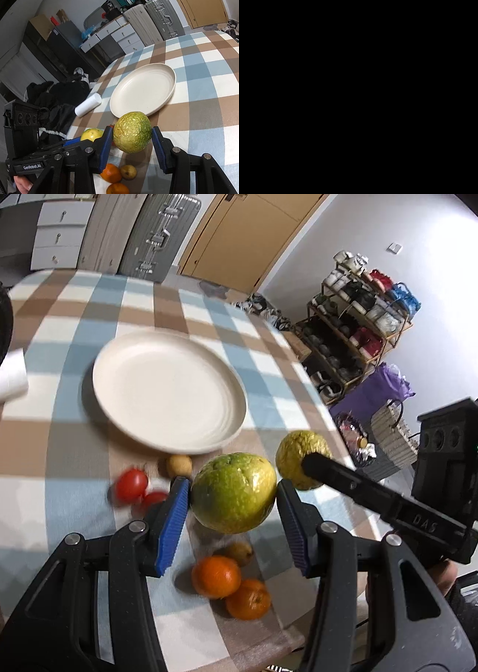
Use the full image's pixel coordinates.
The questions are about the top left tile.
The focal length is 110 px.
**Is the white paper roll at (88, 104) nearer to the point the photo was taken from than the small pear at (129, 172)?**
No.

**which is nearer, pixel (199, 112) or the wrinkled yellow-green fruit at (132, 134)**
The wrinkled yellow-green fruit at (132, 134).

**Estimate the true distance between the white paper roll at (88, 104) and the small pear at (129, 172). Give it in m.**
Around 0.304 metres.

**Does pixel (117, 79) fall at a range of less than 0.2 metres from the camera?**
No.

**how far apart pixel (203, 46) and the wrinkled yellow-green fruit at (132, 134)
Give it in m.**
Around 0.386 metres.

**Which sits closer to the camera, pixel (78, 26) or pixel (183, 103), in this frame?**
Pixel (183, 103).

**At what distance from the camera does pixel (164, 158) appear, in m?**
Around 0.061 metres.

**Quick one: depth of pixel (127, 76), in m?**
Around 0.364 metres.

